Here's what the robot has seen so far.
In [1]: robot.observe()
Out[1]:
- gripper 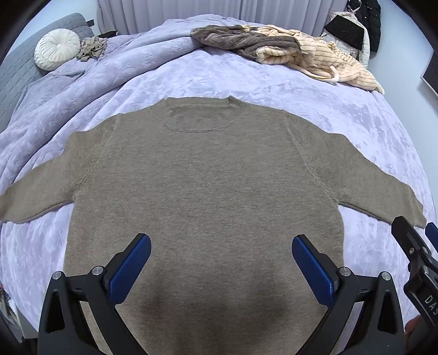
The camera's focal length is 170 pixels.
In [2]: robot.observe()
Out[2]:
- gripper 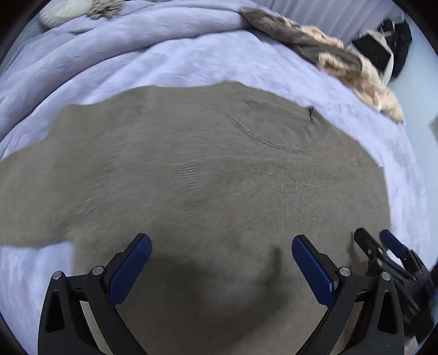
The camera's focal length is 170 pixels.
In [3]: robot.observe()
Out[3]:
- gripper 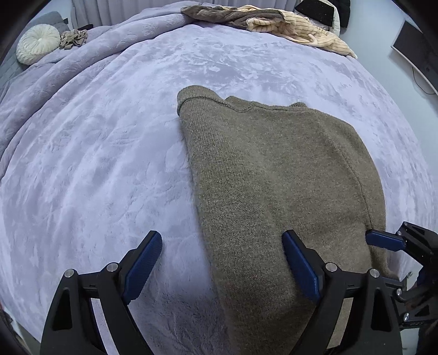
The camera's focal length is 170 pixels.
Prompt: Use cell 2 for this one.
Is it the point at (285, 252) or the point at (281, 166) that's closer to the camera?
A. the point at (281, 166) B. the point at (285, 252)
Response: B

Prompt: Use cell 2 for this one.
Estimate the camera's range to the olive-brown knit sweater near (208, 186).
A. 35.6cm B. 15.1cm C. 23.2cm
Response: B

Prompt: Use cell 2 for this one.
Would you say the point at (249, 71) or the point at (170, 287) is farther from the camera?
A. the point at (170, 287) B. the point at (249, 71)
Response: B

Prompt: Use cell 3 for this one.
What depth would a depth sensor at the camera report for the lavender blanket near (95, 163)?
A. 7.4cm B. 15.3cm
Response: B

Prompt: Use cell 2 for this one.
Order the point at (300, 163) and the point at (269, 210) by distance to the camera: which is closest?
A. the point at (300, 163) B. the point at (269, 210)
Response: B

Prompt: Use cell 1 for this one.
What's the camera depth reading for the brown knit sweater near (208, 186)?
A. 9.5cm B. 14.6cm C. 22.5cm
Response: C

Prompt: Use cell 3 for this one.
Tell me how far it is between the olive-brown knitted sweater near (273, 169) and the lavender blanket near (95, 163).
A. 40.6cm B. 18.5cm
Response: B

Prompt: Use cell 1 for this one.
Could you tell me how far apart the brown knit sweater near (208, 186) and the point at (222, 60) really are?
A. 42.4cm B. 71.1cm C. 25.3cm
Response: A

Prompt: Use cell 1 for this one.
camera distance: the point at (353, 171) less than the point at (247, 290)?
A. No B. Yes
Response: A

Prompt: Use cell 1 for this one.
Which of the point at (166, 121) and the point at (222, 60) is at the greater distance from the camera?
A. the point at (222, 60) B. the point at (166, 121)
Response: A

